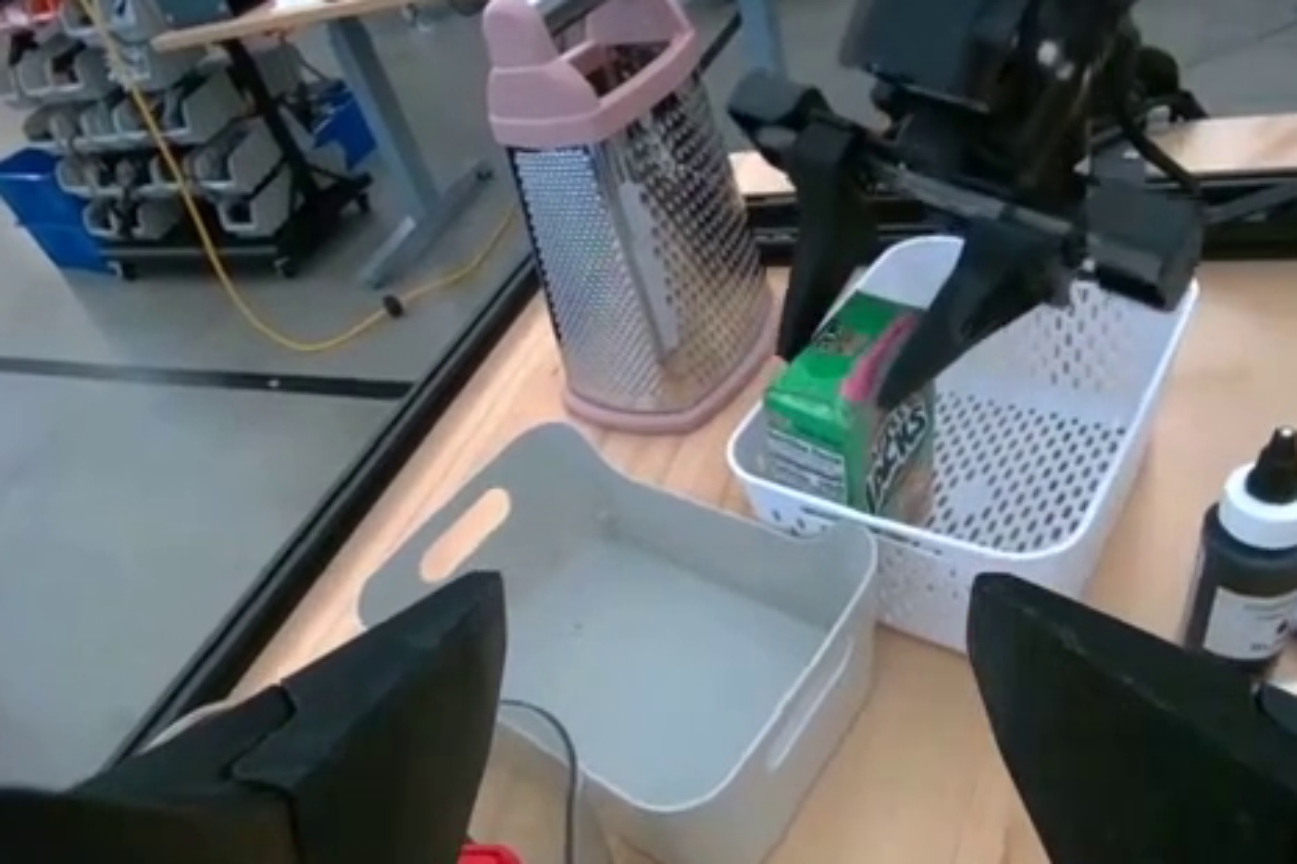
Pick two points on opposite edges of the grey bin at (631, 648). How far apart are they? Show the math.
True size ~ 20.7 cm
Opposite edges: (455, 493), (836, 747)
Apparent size = sqrt((836 - 455)**2 + (747 - 493)**2) = 458 px
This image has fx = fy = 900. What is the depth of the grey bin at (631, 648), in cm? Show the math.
Depth = focal length * true size / apparent size = 900 * 20.7 / 458 = 40.7 cm
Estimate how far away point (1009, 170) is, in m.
0.309
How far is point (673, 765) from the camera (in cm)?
38.1
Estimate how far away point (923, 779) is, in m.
0.351
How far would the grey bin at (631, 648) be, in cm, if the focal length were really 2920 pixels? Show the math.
Depth = focal length * true size / apparent size = 2920 * 20.7 / 458 = 132.0 cm
